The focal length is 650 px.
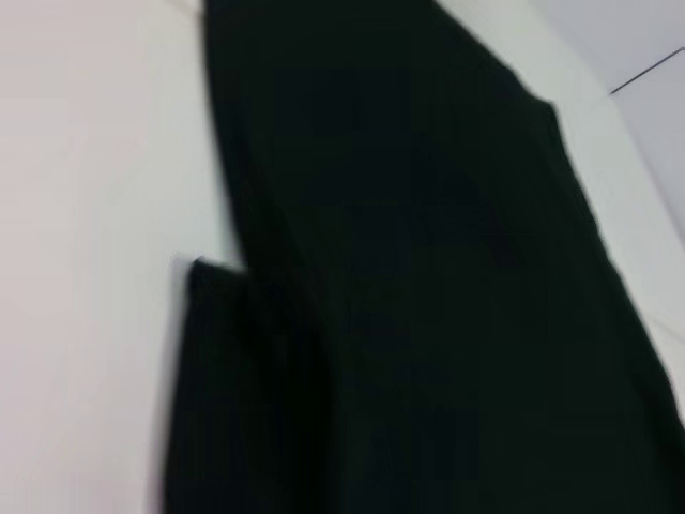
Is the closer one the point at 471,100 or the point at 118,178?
the point at 118,178

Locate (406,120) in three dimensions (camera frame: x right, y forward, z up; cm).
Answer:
(5.1, 47.1, 10.1)

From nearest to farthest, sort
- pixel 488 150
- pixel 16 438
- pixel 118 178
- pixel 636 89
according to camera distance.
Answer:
pixel 16 438 → pixel 118 178 → pixel 488 150 → pixel 636 89

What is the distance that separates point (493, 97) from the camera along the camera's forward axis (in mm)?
640

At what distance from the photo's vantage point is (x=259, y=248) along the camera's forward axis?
294mm

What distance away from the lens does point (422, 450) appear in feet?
1.021

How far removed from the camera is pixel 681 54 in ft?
3.765

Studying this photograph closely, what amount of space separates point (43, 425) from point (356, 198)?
22.2 cm

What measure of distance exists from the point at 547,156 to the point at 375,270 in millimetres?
396

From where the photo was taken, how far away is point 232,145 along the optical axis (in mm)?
316

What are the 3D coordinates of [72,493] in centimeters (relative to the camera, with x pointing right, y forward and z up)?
(-7.6, 19.0, -6.7)

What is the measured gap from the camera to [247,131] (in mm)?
329

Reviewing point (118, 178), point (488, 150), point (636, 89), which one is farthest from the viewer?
point (636, 89)

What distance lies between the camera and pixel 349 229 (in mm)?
354

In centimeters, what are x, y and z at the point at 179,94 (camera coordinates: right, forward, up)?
(-7.3, 30.8, 7.8)

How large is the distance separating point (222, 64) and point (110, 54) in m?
0.067

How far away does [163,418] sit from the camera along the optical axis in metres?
0.221

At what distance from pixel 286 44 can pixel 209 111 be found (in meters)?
0.104

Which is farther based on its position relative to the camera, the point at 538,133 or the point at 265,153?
the point at 538,133

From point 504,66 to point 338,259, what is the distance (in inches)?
18.64

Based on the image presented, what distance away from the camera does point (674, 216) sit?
1018mm

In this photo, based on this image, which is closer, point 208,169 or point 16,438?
point 16,438

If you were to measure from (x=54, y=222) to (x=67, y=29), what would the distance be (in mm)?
97
